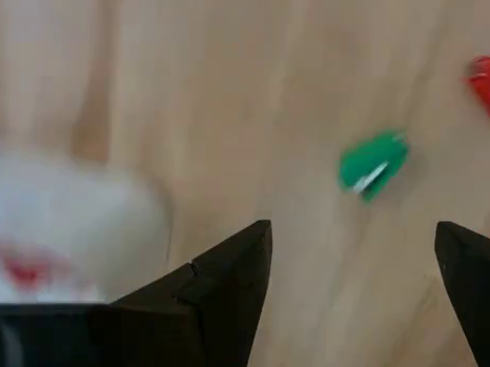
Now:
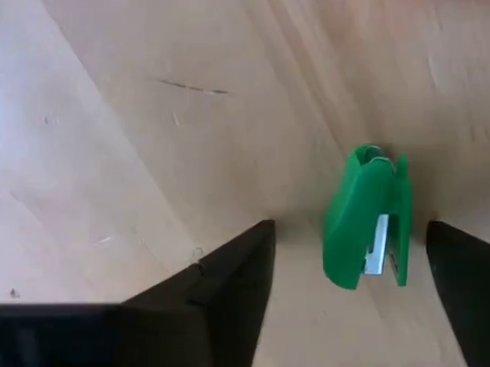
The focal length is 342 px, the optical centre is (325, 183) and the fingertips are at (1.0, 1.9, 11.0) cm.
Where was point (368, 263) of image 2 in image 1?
[358, 183]
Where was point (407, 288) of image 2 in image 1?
[369, 205]
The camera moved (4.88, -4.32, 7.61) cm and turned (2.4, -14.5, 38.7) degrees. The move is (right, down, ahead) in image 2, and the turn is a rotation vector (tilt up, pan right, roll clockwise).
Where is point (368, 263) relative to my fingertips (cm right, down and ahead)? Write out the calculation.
Match in image 1: (358, 183)
Lens distortion: small
Corrected for the turn = (358, 183) rotated by (-2.4, 14.5, -38.7) degrees = (440, 146)
Parallax in y = 146 - 263 = -117 px
Pixels from centre = 146 - 183 = -37 px
Depth = (focal length · move down - pixels from centre · move ahead) / parallax = (342 · (-4.32) - (-37) · 7.61) / (-117) = (-1477.44 - (-281.57)) / (-117) = -1195.87 / (-117) = 10.2 cm
Right of the camera = (x - centre x) · depth / focal length = (368 - 325) · 10.2 / 342 = 1.3 cm
Down from the camera = (y - centre y) · depth / focal length = (263 - 183) · 10.2 / 342 = 2.4 cm
From the fingertips = (right, down, depth) - fingertips = (1.3, 2.4, 10.2) - (1.0, 1.9, 11.0) = (0.3, 0.5, -0.8) cm
Is that point where the fingertips would close? yes
